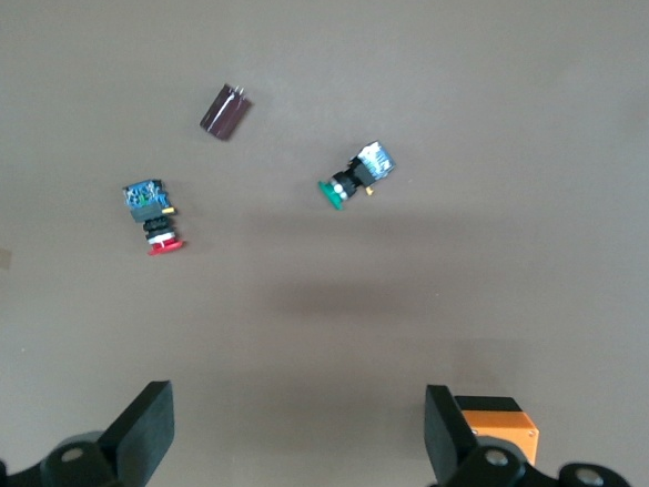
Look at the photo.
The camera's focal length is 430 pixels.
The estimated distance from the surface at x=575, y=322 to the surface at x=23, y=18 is 0.69 m.
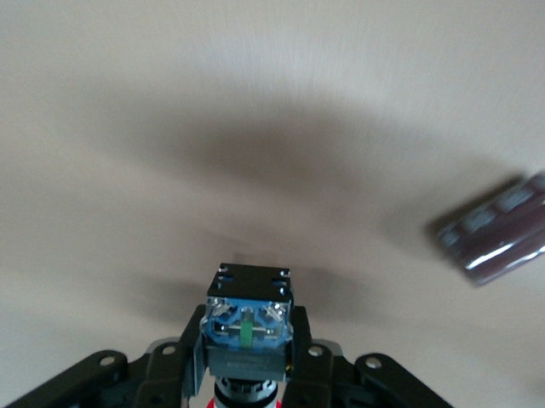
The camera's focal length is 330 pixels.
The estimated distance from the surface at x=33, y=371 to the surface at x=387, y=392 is 0.21 m.
